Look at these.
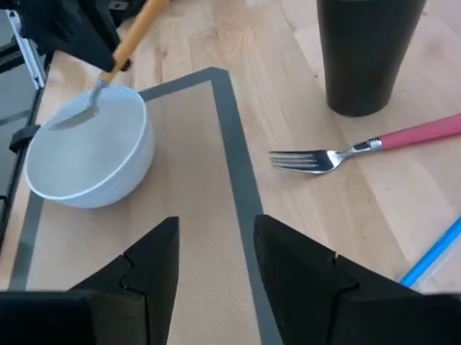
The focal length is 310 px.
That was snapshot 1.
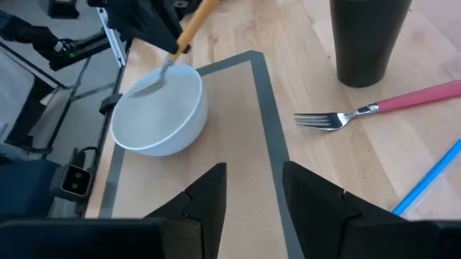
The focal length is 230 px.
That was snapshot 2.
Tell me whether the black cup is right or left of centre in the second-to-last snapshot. right
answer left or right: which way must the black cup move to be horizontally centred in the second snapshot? left
